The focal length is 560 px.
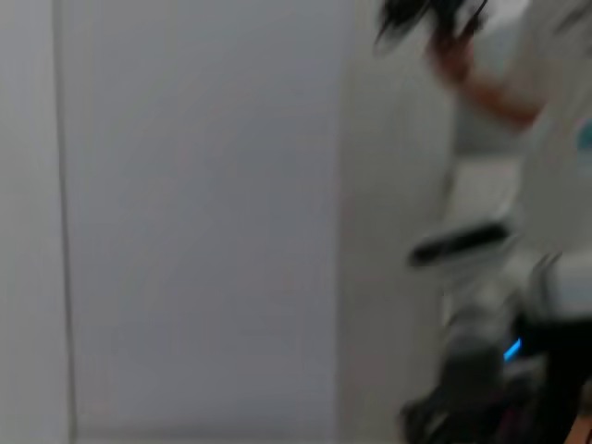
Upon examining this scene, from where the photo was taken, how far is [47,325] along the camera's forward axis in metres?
0.748

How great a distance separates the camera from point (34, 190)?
2.324ft

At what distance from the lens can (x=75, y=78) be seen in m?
0.747

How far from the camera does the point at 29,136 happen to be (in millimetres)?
690

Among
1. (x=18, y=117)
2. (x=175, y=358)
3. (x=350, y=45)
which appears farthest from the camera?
(x=350, y=45)

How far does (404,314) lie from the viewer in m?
1.636

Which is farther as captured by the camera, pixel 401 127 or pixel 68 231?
pixel 401 127

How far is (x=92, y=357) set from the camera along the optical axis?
31.93 inches

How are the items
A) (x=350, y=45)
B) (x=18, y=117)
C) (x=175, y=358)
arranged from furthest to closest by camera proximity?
(x=350, y=45) → (x=175, y=358) → (x=18, y=117)

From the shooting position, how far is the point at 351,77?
1548mm

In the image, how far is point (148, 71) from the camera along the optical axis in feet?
2.460

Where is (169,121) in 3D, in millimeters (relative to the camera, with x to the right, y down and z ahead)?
(-162, -139, 761)

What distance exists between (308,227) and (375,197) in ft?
2.776

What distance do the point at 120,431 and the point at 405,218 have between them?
40.51 inches

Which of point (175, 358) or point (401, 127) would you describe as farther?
point (401, 127)

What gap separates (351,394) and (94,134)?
117.3 cm

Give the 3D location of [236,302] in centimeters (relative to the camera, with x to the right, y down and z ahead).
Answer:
(-7.7, 11.1, 80.5)

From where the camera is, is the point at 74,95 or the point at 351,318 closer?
the point at 74,95

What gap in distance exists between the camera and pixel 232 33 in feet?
2.446

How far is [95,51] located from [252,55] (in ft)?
0.668

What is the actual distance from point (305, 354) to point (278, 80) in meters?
0.390

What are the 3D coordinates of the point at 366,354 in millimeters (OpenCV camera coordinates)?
(224, 381, 1649)

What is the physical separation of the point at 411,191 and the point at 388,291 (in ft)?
0.967
